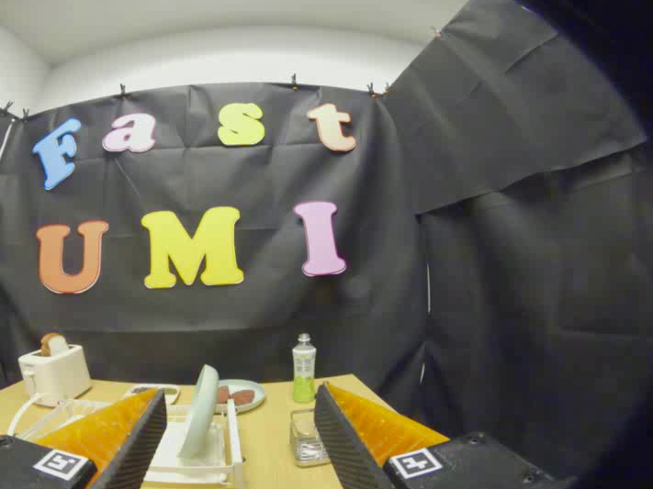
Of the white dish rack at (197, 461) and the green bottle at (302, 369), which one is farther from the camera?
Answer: the green bottle
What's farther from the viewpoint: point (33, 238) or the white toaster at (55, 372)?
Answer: point (33, 238)
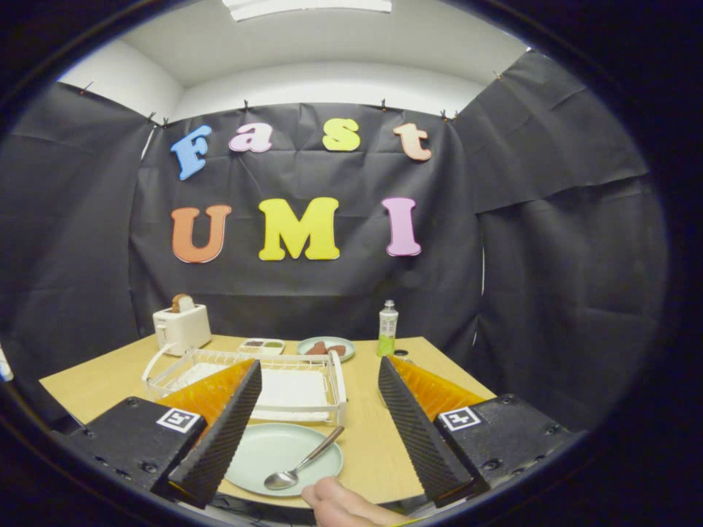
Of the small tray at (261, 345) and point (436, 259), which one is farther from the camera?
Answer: point (436, 259)
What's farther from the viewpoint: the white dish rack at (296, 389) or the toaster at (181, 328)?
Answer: the toaster
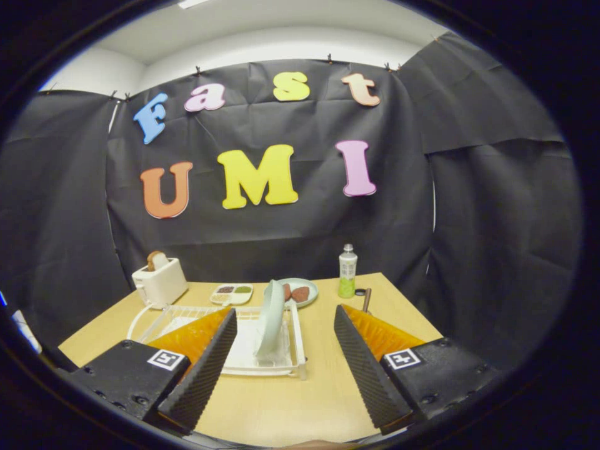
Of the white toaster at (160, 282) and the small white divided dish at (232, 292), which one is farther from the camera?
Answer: the small white divided dish
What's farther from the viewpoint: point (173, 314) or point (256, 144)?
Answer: point (256, 144)
